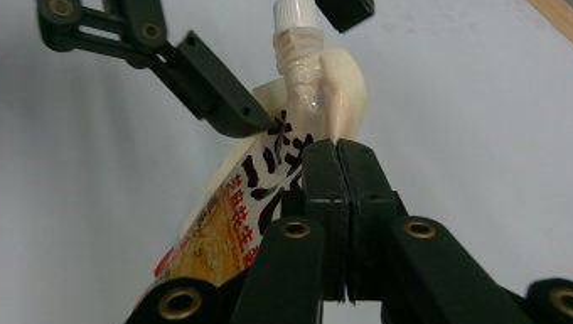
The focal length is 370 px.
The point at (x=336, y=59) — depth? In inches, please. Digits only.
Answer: 4.1
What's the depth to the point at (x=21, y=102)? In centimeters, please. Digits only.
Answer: 25.6
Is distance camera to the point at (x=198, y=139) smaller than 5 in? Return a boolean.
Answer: False
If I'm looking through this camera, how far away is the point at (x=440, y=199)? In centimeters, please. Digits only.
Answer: 24.5
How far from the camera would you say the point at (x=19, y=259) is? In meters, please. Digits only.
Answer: 0.204
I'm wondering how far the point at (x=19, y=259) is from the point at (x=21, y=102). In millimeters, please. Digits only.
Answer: 114
